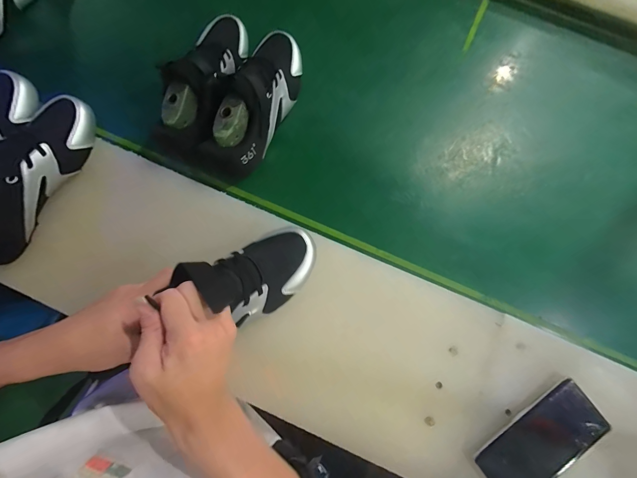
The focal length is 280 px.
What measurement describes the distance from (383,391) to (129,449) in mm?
297

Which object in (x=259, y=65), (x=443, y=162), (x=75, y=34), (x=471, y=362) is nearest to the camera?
(x=471, y=362)

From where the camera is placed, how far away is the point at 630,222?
0.439m

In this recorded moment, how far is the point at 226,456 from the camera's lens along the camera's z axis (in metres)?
0.228

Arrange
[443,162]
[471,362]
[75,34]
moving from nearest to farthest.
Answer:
1. [471,362]
2. [443,162]
3. [75,34]

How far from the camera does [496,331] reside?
1.235 ft

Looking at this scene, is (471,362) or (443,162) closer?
(471,362)

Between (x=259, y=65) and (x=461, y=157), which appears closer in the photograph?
(x=259, y=65)

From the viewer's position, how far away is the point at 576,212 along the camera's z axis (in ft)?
1.461

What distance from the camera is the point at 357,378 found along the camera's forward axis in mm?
404

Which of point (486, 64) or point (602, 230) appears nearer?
point (602, 230)

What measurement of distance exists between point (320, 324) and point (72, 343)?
28.4 cm

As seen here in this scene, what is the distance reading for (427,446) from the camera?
0.350m

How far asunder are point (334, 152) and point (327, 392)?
406mm

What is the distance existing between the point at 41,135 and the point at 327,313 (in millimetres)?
441

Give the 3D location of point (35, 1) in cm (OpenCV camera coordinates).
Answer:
(-51.5, -43.2, 51.3)

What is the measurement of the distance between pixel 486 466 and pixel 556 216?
36.9 centimetres

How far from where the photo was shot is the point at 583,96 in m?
0.486

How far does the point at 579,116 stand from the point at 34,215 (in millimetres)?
843

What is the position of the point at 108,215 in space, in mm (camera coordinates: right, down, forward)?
(-306, -34, 412)

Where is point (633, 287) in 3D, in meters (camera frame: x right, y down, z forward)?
(0.488, 0.076, 0.437)

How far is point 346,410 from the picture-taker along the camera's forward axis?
1.276 feet

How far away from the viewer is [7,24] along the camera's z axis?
486 millimetres
